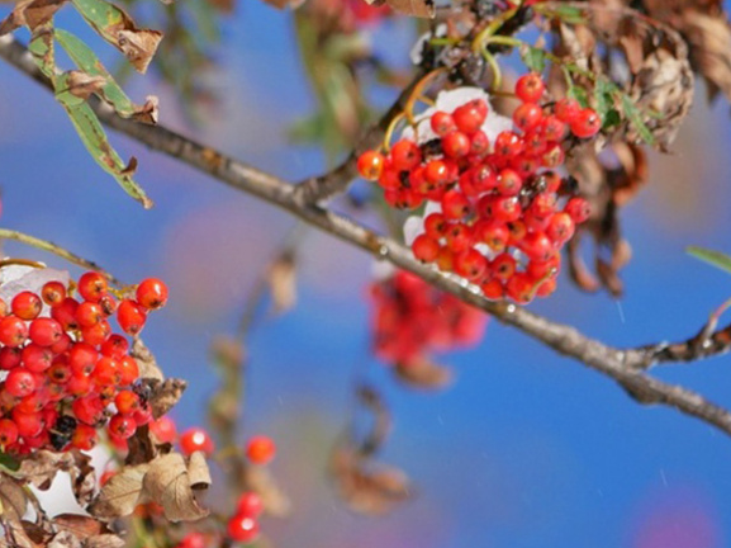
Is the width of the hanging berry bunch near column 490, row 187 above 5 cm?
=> yes
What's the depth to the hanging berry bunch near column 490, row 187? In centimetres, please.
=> 66.0 cm
